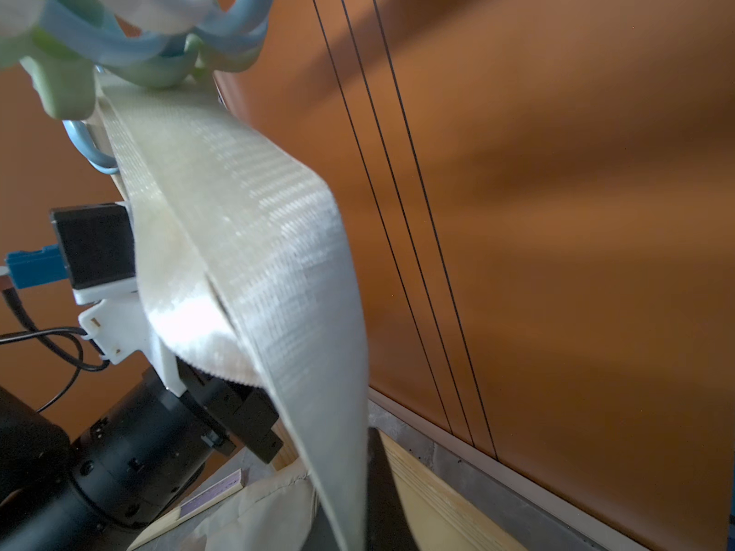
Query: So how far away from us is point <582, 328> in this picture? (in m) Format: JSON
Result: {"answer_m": 0.255}
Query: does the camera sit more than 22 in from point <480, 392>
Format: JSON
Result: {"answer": false}
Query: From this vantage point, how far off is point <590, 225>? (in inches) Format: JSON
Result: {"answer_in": 8.4}
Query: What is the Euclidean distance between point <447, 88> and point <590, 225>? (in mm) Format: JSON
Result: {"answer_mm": 140}
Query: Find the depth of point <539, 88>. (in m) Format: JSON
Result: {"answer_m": 0.198}
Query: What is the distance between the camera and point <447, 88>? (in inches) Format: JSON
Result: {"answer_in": 9.4}
